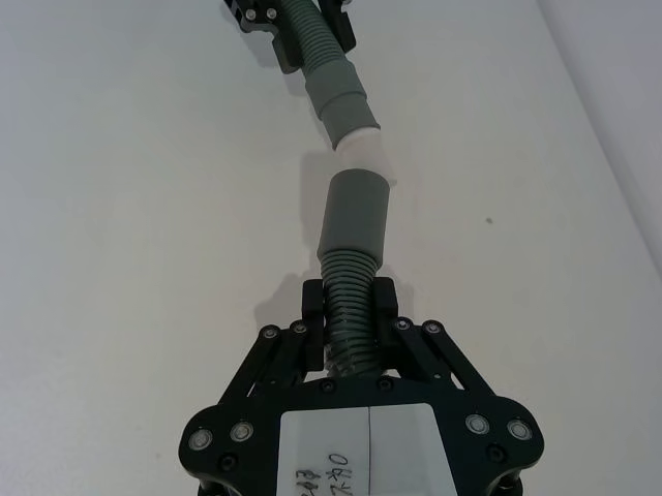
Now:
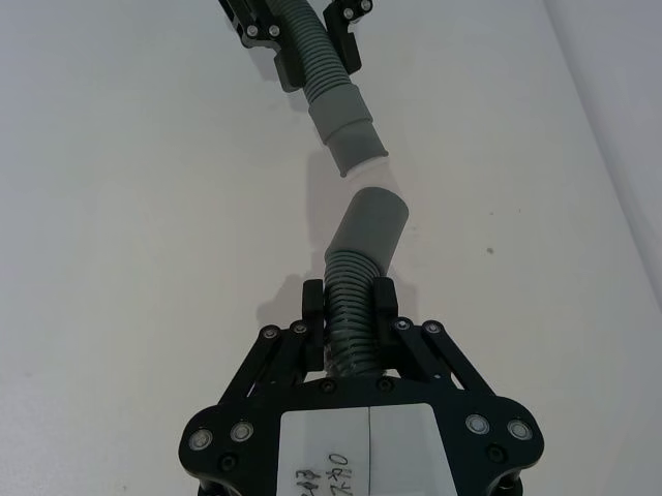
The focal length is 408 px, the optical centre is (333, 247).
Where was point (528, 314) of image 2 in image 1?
[529, 272]
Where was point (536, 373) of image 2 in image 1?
[541, 327]
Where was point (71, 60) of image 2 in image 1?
[77, 56]
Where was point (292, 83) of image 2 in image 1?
[291, 63]
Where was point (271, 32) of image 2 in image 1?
[269, 15]
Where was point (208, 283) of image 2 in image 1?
[224, 259]
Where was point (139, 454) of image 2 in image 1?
[172, 421]
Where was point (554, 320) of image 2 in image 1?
[555, 277]
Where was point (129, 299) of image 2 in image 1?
[151, 278]
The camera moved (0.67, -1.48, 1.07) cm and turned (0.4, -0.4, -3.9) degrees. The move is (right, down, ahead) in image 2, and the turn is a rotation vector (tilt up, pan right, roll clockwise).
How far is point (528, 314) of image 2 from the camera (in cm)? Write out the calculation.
Same point in image 1: (529, 272)
Lens distortion: small
With the camera's turn undone = (529, 272) rotated by (-0.4, 0.4, 3.9) degrees = (530, 288)
Shift in y = 288 - 314 = -26 px
Pixels from centre = 288 - 247 = 41 px
Depth = (focal length * move down - pixels from centre * move ahead) / shift = (408 * (-1.48) - 41 * 1.07) / (-26) = (-603.84 - 43.87) / (-26) = -647.71 / (-26) = 24.9 cm
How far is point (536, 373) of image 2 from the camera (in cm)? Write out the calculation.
Same point in image 1: (541, 327)
Lens distortion: small
With the camera's turn undone = (541, 327) rotated by (-0.4, 0.4, 3.9) degrees = (539, 344)
Shift in y = 344 - 373 = -29 px
Pixels from centre = 344 - 247 = 97 px
Depth = (focal length * move down - pixels from centre * move ahead) / shift = (408 * (-1.48) - 97 * 1.07) / (-29) = (-603.84 - 103.79) / (-29) = -707.63 / (-29) = 24.4 cm
